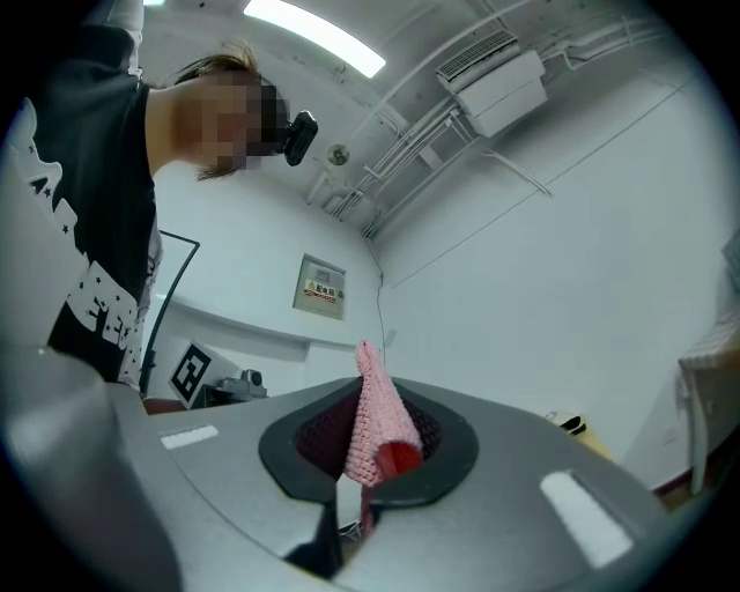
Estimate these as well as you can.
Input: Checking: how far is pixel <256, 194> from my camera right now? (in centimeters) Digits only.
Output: 136.0
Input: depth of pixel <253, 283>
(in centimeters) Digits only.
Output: 103.8
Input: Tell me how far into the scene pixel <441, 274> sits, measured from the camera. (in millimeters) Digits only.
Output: 1416
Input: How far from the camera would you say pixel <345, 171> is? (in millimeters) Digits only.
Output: 1696
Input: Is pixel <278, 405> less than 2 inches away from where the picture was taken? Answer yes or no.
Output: No.
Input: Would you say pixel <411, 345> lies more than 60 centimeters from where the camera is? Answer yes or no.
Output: Yes.
